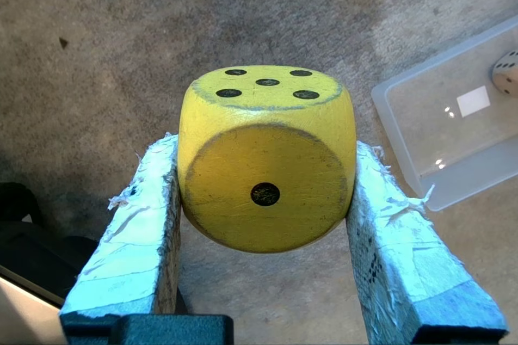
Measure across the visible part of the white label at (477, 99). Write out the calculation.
Physical size ≈ 4.2 cm
Opposite edges: (459, 107), (487, 95)
Size in the image = sqrt((487 - 459)^2 + (107 - 95)^2) = 30 px
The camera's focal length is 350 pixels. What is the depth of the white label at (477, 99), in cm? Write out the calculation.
Depth = focal length * physical size / size in the image = 350 * 4.2 / 30 = 49.0 cm
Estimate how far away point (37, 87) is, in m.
0.488
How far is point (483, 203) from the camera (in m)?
0.529
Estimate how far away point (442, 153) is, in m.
0.507
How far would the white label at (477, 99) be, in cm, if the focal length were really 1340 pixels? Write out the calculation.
Depth = focal length * physical size / size in the image = 1340 * 4.2 / 30 = 187.6 cm
